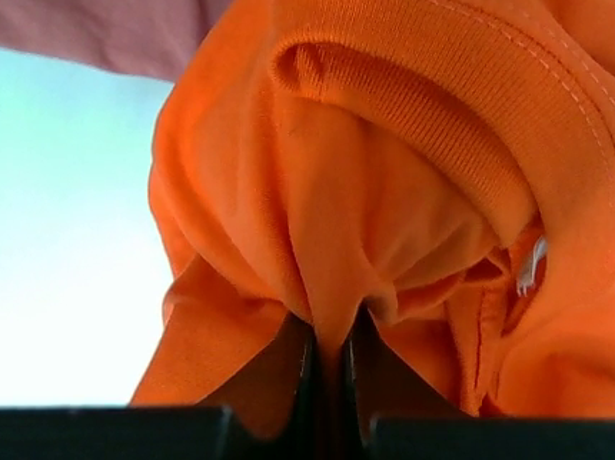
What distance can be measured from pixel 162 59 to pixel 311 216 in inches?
8.01

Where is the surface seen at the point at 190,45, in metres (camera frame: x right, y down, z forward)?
(-0.056, -0.089, 0.274)

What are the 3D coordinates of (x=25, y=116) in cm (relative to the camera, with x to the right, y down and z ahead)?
(-16.1, -6.5, 32.8)

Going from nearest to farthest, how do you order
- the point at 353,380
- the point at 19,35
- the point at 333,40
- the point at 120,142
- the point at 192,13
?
the point at 353,380 → the point at 333,40 → the point at 19,35 → the point at 192,13 → the point at 120,142

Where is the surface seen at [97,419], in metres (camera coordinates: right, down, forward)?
(-0.013, 0.012, 0.035)

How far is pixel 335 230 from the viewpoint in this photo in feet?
0.349

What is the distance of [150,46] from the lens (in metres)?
0.274

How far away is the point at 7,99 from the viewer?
0.329 m

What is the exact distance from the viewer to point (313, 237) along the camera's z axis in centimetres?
10.6

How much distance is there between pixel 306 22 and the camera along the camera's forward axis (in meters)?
0.107

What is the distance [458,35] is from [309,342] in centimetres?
6.6

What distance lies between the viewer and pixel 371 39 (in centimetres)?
10.7

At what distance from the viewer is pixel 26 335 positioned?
0.344 m

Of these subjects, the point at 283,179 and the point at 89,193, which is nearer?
the point at 283,179

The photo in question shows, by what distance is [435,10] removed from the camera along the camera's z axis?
10.6cm

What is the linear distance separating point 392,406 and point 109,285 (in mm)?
280

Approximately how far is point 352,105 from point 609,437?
88 millimetres

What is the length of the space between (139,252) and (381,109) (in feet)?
0.780

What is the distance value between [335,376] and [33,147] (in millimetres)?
292

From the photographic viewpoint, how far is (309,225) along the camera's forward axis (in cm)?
10.6

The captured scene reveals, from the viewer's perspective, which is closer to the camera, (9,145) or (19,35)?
(19,35)

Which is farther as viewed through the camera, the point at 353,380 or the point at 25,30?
the point at 25,30

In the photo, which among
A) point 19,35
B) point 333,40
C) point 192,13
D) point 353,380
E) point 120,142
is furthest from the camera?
point 120,142
